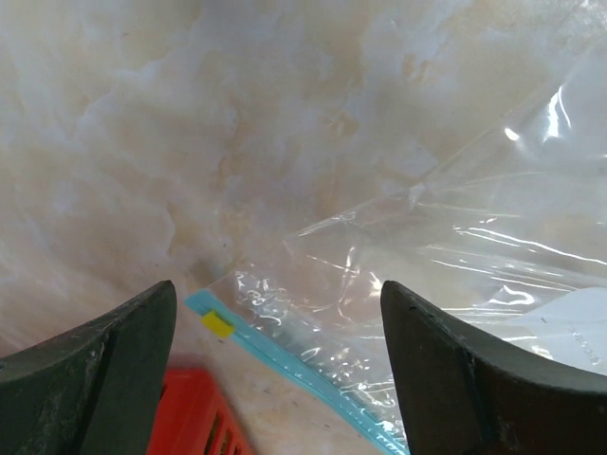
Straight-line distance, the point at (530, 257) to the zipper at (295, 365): 5 inches.
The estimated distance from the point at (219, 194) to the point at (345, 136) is 2 inches.
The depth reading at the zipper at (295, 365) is 8 inches.
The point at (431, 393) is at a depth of 4 inches.
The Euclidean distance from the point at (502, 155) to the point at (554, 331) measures 3 inches.
